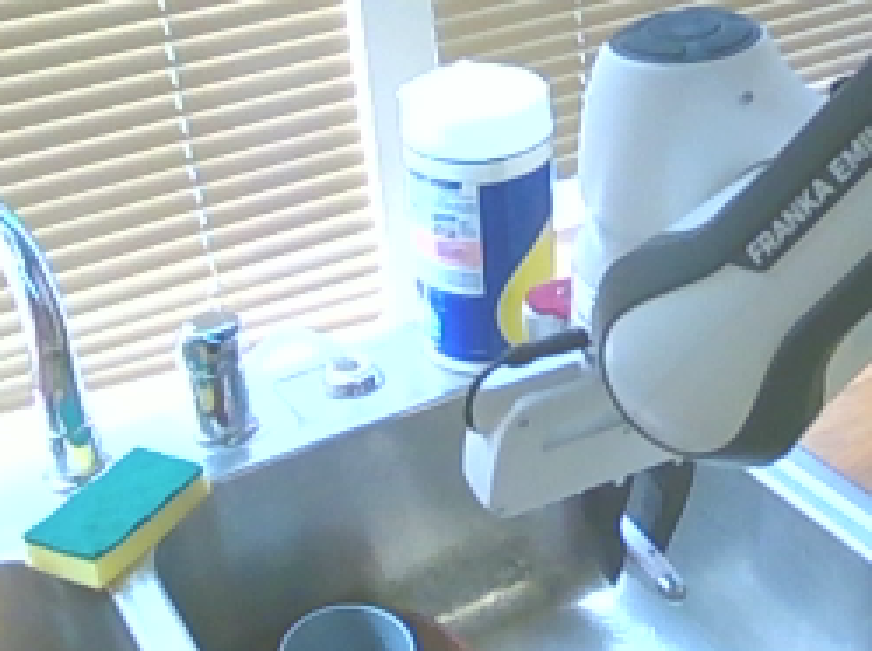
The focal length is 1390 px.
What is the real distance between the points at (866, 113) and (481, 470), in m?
0.328
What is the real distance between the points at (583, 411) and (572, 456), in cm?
3.0
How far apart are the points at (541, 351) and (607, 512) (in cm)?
13.0
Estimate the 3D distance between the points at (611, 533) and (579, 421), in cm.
10.3
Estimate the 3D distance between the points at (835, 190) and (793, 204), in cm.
1.8
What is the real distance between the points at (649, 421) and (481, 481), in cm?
18.3
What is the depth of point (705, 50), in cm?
61.0
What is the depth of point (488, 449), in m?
0.694
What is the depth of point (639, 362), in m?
0.541
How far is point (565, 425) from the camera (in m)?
0.703
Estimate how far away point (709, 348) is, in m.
0.520
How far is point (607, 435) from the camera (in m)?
0.718
